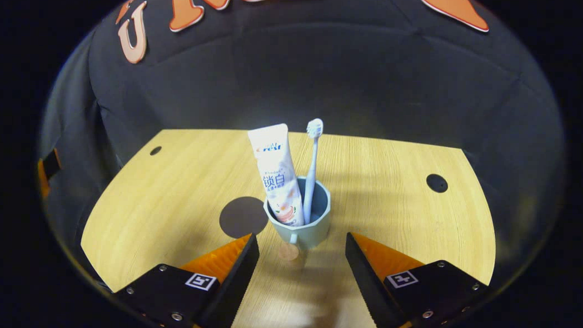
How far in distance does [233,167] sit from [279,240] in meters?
0.24

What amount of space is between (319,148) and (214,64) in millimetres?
346

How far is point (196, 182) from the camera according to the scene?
0.39 meters

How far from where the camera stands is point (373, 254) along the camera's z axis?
0.10 meters

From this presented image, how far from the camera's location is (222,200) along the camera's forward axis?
1.108ft

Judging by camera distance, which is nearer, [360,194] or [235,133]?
[360,194]

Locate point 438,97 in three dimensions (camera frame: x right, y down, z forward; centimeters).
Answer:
(29.6, -15.3, 24.2)

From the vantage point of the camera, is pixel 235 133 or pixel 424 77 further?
pixel 235 133

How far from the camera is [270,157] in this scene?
0.18 m

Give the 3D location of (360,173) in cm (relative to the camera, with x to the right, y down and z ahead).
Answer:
(14.1, 2.2, 34.2)

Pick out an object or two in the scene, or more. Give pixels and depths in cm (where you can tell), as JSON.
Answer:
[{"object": "white toothpaste tube", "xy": [276, 173], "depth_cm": 18.3}, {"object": "wooden desktop", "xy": [397, 206], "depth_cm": 26.7}, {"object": "light toothbrush", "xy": [312, 162]}, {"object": "dark round coaster", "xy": [241, 216], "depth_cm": 30.3}, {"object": "pale blue cup", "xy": [299, 228], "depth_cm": 17.7}]

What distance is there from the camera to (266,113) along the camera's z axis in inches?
17.32

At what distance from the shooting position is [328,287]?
0.607ft

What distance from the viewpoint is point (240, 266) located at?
9.7 cm

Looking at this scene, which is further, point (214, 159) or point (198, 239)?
point (214, 159)

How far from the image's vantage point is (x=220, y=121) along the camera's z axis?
51.8 centimetres

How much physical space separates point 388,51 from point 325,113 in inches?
8.40

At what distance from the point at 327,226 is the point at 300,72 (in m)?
0.31
